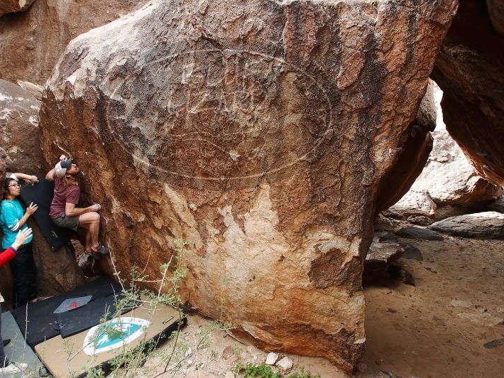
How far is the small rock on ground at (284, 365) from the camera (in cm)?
280.9
